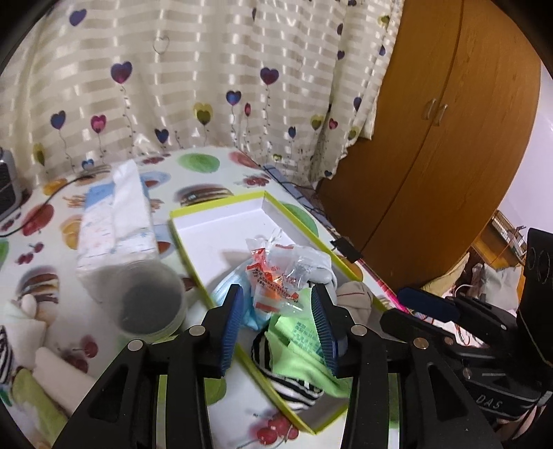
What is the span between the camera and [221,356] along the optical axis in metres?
0.07

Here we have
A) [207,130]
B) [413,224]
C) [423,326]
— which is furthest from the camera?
[413,224]

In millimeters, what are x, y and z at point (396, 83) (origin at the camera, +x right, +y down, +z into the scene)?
(506, -635, 615)

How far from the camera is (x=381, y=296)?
0.27m

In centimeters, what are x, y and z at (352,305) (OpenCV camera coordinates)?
(7.2, 6.7, 18.5)

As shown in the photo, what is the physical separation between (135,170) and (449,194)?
0.93 metres

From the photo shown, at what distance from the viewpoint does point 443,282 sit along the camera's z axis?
682mm

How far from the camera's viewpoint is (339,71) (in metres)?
0.64

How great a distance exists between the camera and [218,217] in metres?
0.30

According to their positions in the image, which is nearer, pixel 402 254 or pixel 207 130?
pixel 207 130

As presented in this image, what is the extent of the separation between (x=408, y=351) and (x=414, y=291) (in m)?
0.10

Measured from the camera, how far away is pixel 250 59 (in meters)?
0.47

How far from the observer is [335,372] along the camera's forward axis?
66mm

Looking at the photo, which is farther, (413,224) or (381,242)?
(381,242)

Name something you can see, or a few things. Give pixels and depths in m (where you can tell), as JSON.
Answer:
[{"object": "fruit-print desk", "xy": [197, 162], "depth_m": 0.416}, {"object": "crinkly clear packet", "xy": [277, 273]}, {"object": "cloudy lidded tub", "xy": [145, 297], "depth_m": 0.133}, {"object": "zebra-striped sock", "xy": [290, 387], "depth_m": 0.130}, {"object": "green cloth", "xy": [297, 342], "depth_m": 0.157}, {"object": "blue face mask", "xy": [221, 294]}]

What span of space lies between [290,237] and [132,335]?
239 millimetres

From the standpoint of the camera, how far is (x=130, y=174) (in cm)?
19.8

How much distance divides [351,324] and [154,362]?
0.08m
